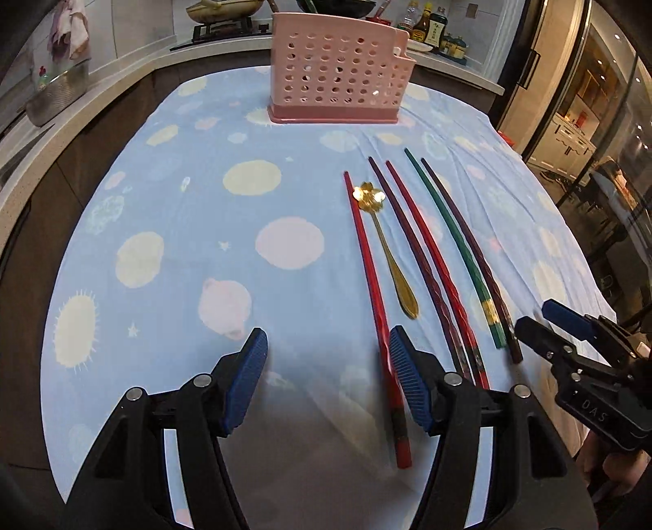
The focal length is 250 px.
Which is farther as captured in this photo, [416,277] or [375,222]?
[375,222]

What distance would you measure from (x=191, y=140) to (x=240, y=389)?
281 mm

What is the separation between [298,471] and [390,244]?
0.546ft

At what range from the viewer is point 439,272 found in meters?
0.178

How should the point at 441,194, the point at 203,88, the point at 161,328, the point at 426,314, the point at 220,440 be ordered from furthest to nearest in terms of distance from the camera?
the point at 203,88 > the point at 441,194 > the point at 426,314 > the point at 161,328 > the point at 220,440

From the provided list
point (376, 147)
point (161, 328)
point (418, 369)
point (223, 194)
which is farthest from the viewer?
point (376, 147)

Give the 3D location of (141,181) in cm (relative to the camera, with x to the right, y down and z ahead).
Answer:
(-19.1, -8.6, 19.7)

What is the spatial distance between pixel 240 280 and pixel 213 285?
1.8 cm

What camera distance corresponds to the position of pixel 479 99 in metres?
0.729

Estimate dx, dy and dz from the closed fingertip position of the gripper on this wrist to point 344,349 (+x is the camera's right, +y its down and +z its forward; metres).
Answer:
(0.011, 0.015, 0.011)

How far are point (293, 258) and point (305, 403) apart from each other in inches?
3.69

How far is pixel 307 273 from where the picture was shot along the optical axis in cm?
16.5

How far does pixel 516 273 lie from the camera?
191 mm

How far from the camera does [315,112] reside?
27.3 centimetres

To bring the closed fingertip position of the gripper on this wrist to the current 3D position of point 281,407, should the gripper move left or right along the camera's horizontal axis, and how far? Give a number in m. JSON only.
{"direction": "left", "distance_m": 0.024}

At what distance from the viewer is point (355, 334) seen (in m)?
0.147

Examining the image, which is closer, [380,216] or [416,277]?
[416,277]

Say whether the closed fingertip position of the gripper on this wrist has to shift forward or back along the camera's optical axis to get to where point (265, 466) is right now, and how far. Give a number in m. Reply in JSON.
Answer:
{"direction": "back", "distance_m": 0.031}

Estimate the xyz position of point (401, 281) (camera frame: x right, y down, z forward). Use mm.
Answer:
(53, 12, 170)

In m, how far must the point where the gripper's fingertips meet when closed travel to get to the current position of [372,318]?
0.037

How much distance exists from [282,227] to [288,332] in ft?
0.260

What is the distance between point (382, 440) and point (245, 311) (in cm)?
11.2

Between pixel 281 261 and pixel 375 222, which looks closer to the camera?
pixel 281 261

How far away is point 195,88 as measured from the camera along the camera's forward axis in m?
0.332

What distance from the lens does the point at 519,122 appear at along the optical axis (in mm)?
1393

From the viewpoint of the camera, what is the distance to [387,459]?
0.107 meters

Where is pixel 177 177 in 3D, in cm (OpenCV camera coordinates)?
(-14.5, -8.5, 20.3)
